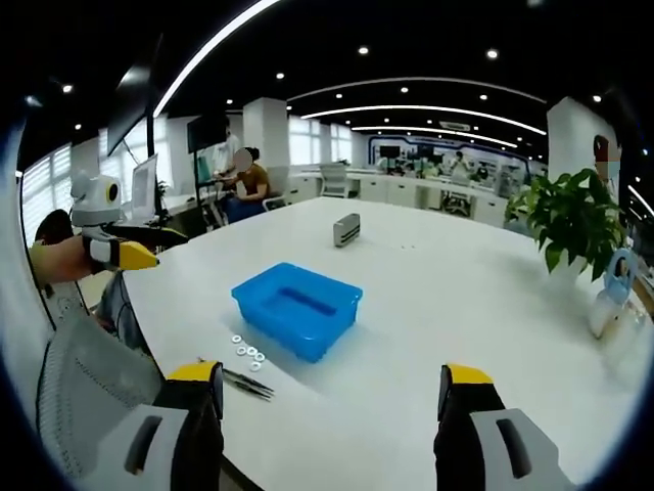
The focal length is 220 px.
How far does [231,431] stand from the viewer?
0.156 metres

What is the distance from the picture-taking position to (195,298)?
14.52 inches

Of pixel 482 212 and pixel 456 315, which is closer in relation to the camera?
pixel 456 315

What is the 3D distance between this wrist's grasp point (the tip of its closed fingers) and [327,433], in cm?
12.0

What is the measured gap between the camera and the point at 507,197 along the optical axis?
6.898 feet

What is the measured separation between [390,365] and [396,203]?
2.612 m

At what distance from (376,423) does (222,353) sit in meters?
0.220

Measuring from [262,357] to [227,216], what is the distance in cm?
207.5

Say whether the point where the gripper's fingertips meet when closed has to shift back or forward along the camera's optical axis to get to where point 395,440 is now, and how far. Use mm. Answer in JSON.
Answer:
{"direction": "forward", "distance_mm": 27}

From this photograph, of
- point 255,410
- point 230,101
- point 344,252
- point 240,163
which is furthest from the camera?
point 230,101

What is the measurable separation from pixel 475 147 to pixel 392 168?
7.775 ft

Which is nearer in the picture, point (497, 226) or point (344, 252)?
point (344, 252)

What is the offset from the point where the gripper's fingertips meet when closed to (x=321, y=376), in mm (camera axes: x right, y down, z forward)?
(-14, 78, 108)

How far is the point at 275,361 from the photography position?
25.3 centimetres

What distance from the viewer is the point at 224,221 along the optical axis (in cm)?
211.6

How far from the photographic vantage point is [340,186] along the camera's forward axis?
2919mm

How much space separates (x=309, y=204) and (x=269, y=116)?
3.290 metres

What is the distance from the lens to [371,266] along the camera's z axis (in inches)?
19.02

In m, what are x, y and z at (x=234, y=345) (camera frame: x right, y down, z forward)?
(-0.137, 0.122, 0.272)

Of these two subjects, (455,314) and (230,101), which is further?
(230,101)

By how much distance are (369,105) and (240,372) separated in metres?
5.069

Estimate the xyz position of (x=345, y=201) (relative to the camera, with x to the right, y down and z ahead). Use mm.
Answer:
(88, -329, 1159)

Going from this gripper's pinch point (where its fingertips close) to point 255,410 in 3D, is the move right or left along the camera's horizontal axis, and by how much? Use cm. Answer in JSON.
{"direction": "left", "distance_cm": 8.5}

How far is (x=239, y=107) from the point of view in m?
3.414

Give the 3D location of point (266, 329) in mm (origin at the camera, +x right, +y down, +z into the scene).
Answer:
(-91, 99, 287)

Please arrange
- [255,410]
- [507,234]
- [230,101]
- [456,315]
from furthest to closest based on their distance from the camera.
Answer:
1. [230,101]
2. [507,234]
3. [456,315]
4. [255,410]

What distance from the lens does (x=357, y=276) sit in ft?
1.460
